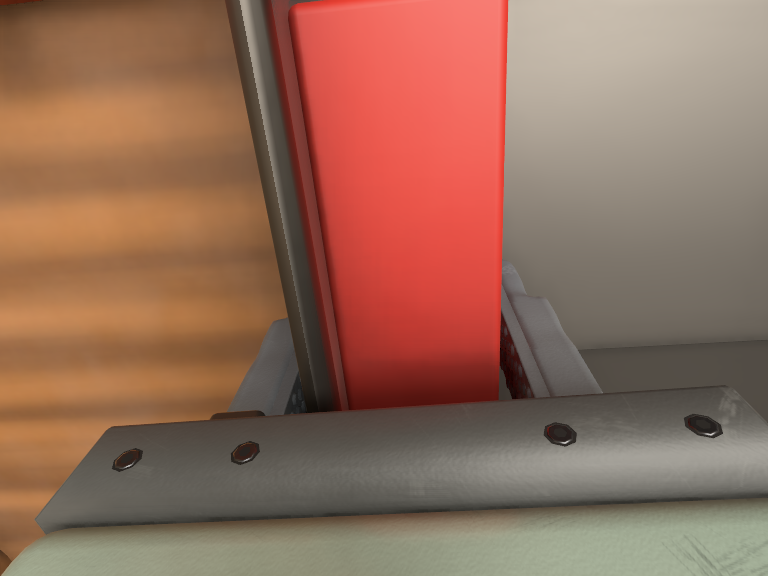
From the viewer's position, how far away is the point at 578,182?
0.155 metres

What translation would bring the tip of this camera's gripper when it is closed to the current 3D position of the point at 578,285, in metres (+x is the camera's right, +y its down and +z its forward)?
(0.068, -0.003, 0.008)

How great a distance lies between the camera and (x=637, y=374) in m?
0.165

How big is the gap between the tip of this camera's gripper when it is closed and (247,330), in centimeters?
7.5

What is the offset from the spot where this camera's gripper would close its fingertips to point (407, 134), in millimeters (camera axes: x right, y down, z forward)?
(-5, -28, -89)

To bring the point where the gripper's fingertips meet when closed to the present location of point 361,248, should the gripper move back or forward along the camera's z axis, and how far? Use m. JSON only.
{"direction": "back", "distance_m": 0.080}

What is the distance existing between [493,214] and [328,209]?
1.20 inches

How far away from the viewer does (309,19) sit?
6.8 centimetres

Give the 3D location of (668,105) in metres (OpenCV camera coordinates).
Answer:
(0.094, -0.060, 0.144)

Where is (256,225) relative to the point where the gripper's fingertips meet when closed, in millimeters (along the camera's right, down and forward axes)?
(-59, -26, 6)

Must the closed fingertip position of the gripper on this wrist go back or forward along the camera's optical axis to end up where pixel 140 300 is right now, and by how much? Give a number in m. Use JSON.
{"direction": "forward", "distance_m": 0.022}

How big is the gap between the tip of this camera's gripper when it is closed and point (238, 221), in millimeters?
71

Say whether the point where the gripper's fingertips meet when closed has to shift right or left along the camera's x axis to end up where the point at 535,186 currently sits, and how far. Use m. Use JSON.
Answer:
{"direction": "right", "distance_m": 0.045}

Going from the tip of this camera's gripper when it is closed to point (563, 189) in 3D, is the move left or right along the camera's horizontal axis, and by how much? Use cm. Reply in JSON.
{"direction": "right", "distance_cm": 5.6}

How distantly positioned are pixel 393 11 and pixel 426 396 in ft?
0.244

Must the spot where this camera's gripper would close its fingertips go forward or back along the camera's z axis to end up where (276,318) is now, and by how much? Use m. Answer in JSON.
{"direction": "forward", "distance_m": 0.023}

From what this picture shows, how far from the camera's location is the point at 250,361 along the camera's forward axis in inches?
7.75

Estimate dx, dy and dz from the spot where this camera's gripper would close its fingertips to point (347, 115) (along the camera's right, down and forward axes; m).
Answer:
(-0.015, -0.031, -0.090)

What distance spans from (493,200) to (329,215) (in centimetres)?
3.0

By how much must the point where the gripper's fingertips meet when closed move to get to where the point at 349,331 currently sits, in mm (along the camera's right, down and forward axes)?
(-16, 8, -72)
